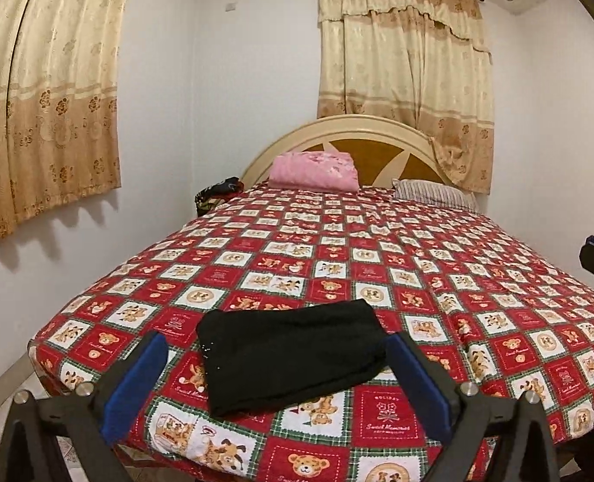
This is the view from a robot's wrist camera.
Query: What is the distance between the camera and the spot at (x=359, y=97)?
Result: 173.5 cm.
Query: The spot at (x=171, y=468) and the spot at (x=206, y=140): which one is nearer to the camera?
Result: The spot at (x=171, y=468).
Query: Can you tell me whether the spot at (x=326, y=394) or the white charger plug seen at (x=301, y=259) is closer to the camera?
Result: Not in view.
Query: How far is the bed seen at (x=500, y=290) from where the picture was taken?
Result: 54.5 cm.
